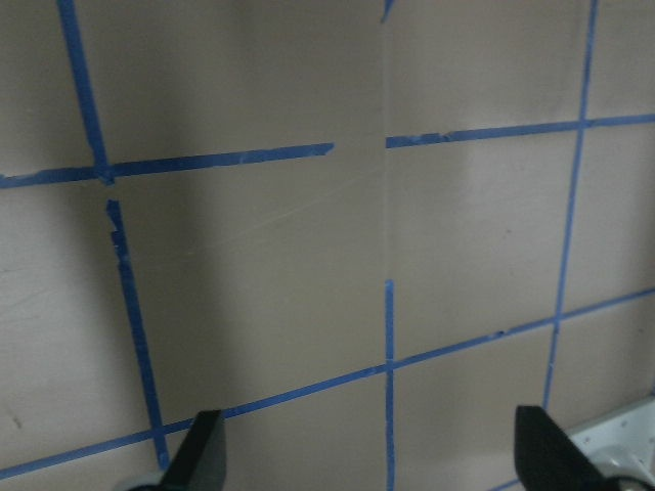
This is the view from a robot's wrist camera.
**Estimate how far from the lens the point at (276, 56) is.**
14.7 in

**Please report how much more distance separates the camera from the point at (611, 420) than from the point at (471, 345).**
6.2 in

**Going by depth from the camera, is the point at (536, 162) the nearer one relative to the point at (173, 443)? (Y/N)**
N

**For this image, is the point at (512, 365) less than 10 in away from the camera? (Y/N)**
N

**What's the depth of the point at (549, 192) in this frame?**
21.0 in

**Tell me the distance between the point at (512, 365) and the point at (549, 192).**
8.8 in

